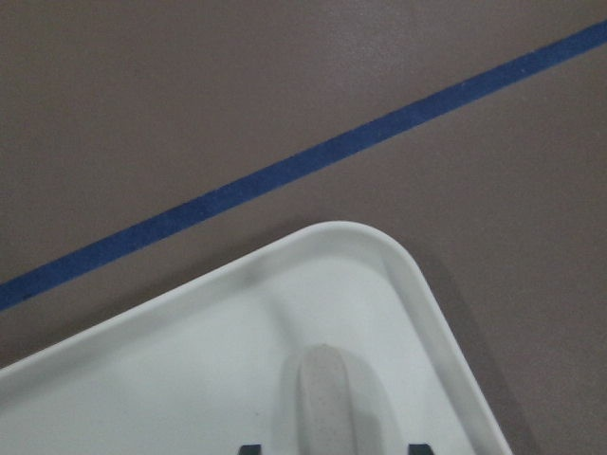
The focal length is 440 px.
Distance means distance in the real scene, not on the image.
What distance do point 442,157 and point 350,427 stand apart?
114 mm

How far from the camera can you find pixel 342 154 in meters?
0.184

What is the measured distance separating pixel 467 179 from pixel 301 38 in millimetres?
93

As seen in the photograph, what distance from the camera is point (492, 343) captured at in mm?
175

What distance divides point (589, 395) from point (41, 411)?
0.211 meters

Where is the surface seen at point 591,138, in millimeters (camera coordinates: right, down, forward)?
(124, -39, 189)

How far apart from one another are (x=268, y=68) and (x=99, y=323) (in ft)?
0.409

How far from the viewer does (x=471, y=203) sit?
183 mm

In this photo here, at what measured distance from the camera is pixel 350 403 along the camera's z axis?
0.549 ft

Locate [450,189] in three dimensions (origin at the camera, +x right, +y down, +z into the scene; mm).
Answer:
(61, -17, 184)

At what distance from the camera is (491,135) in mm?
188

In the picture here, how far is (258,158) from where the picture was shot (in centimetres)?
18.3

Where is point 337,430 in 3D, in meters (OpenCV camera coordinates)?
(0.012, 0.075, 0.165)

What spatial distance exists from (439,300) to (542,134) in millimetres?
85

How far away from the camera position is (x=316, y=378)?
0.552ft

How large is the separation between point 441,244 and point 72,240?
0.487ft

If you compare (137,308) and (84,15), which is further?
(84,15)

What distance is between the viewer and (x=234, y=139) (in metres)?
0.184

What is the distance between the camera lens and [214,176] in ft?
0.595

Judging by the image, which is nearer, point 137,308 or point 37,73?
point 137,308
